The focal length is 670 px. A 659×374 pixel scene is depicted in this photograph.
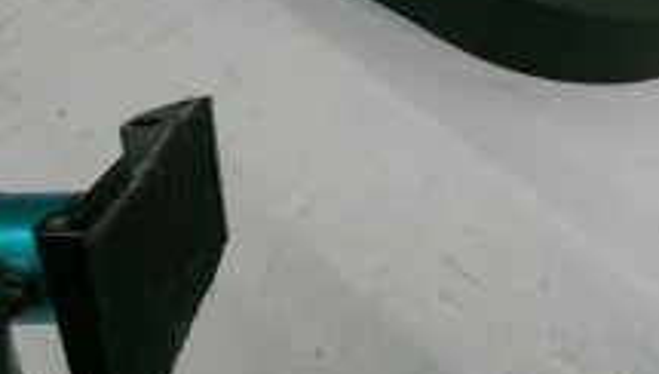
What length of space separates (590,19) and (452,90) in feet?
0.159

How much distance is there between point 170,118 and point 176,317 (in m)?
0.029

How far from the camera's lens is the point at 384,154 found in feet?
0.663

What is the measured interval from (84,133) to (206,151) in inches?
4.22

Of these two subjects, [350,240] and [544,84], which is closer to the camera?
[350,240]

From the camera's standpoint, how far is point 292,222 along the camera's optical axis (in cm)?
18.8

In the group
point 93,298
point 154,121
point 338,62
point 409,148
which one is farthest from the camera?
point 338,62

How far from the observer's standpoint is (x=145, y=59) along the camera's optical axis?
0.743ft

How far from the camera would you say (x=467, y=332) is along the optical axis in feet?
0.549

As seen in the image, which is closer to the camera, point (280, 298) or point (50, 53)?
point (280, 298)

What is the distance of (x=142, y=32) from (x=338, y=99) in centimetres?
7.3

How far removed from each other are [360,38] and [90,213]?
0.553 feet

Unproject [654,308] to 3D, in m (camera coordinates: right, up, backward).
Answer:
(0.087, -0.032, -0.170)

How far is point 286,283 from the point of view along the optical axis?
0.177 meters

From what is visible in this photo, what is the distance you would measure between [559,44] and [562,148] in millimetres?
34

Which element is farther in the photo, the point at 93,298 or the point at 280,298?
the point at 280,298

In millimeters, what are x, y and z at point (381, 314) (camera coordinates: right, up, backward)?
(14, -33, -171)

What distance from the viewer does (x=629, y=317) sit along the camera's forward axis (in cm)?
16.9

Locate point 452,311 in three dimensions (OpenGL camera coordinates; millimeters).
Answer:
(32, -32, -171)

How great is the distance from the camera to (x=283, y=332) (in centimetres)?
16.9

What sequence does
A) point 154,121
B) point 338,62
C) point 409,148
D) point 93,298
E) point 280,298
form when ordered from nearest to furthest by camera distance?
1. point 93,298
2. point 154,121
3. point 280,298
4. point 409,148
5. point 338,62

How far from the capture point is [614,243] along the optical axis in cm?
18.2

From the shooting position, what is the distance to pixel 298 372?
163 millimetres
